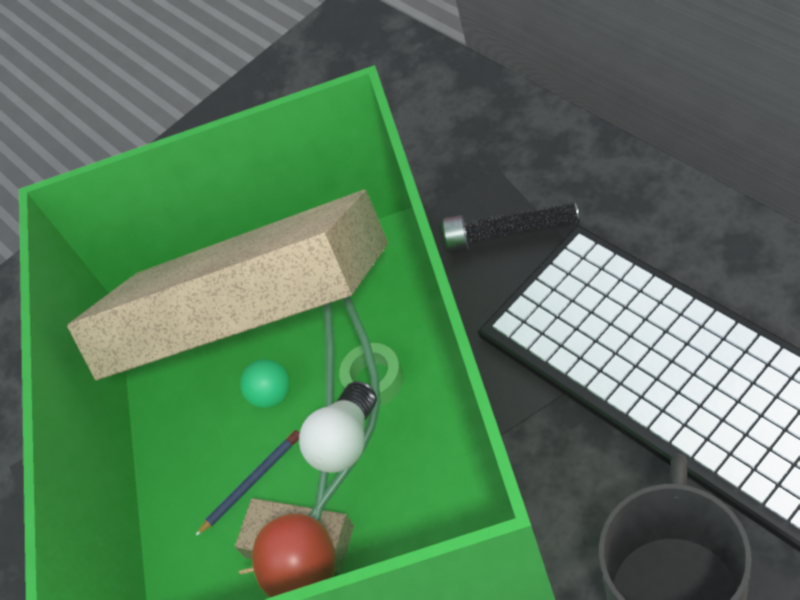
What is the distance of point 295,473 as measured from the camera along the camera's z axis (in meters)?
0.81

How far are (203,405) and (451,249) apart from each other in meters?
0.25

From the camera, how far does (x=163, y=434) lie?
863 mm

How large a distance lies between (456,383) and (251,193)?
23.9cm

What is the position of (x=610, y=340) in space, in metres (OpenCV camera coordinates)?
(0.163, 0.031, 0.799)

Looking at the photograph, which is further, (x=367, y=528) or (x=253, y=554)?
(x=367, y=528)

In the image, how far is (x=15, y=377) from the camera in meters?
0.94

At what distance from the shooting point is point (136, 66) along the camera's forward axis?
2.11 m

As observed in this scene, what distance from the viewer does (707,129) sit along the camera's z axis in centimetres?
110.4

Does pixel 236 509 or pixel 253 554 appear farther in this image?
pixel 236 509

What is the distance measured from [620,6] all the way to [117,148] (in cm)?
119.7

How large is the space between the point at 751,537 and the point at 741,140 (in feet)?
1.66

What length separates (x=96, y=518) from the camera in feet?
2.43

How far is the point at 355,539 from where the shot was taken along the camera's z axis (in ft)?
2.53

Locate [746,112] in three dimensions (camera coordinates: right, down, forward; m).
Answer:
(0.348, -0.189, 1.036)

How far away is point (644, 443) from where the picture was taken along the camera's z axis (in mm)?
752

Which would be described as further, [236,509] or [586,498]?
[236,509]
